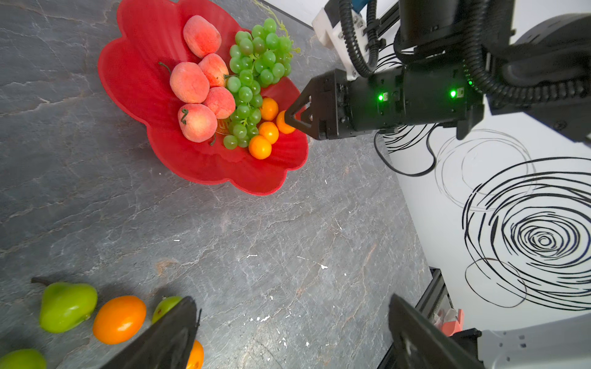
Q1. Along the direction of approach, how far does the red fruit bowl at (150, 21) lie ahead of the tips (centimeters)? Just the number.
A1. 22

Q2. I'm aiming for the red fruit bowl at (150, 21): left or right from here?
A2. left

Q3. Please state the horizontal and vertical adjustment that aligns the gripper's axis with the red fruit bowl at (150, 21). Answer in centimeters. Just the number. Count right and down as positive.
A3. [-16, -14]

